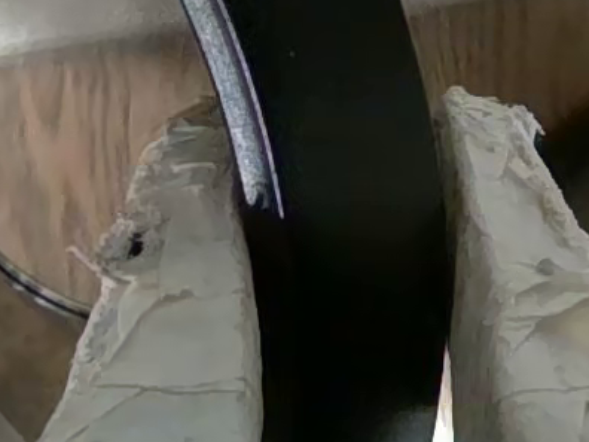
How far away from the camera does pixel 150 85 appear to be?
517mm

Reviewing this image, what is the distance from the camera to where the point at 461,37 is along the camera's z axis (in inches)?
19.94

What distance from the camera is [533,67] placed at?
507 millimetres

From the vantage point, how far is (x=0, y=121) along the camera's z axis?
0.52 meters

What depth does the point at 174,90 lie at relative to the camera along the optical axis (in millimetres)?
516

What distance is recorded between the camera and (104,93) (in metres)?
0.52

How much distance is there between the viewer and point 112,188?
0.53m
